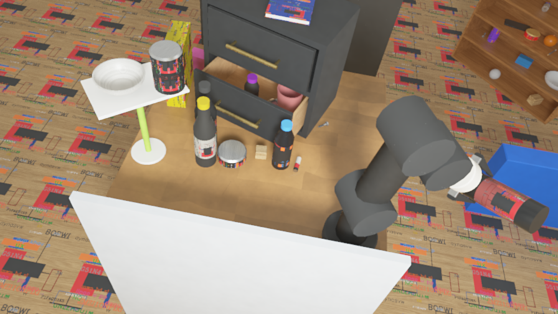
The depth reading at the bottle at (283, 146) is 1.2 m.
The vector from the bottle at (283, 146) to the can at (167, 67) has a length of 0.4 m.
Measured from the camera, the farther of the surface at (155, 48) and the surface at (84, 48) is the surface at (84, 48).
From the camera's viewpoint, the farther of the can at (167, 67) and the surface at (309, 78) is the surface at (309, 78).
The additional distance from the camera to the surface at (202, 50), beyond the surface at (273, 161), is 0.2 m.
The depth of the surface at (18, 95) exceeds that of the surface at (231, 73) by 0.9 m.
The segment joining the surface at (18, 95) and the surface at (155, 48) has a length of 1.8 m.
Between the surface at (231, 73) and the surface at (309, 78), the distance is 0.4 m.
